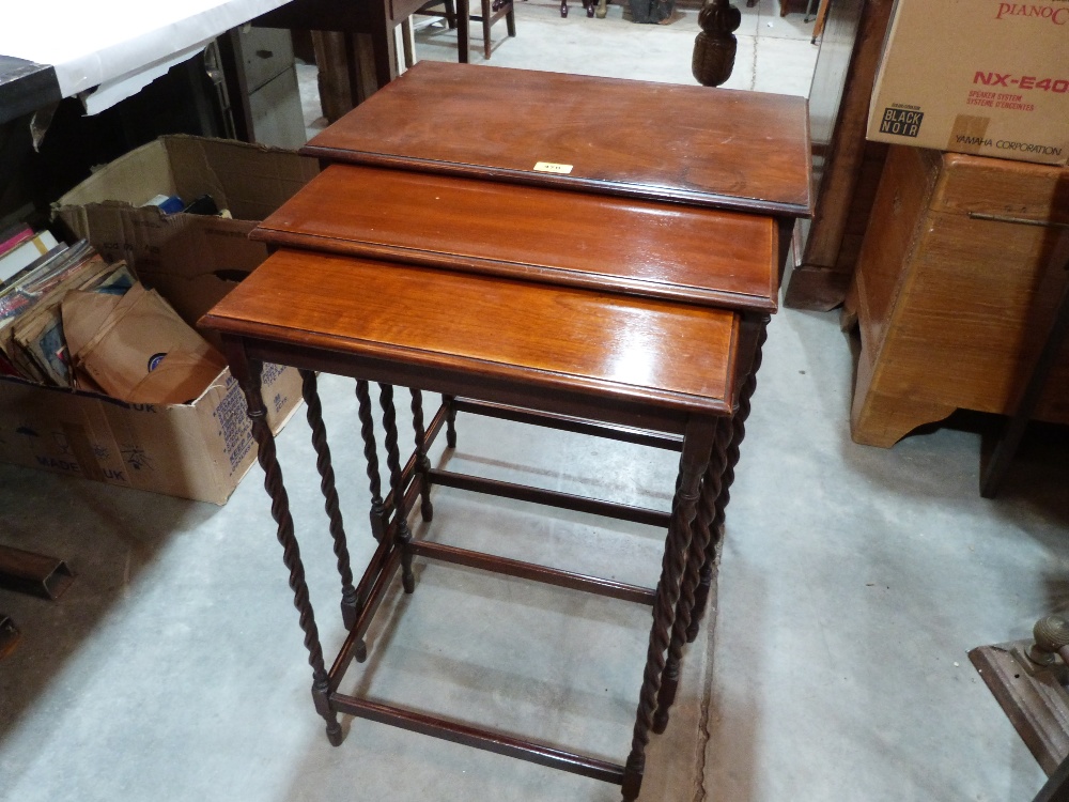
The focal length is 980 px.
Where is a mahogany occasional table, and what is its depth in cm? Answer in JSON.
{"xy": [598, 165], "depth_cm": 96.8}
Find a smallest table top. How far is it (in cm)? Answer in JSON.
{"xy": [483, 336], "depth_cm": 76.8}
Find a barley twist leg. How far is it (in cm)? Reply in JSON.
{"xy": [289, 541], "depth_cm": 92.1}
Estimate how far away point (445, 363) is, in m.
0.74
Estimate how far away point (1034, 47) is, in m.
1.11
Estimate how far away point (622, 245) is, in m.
0.87
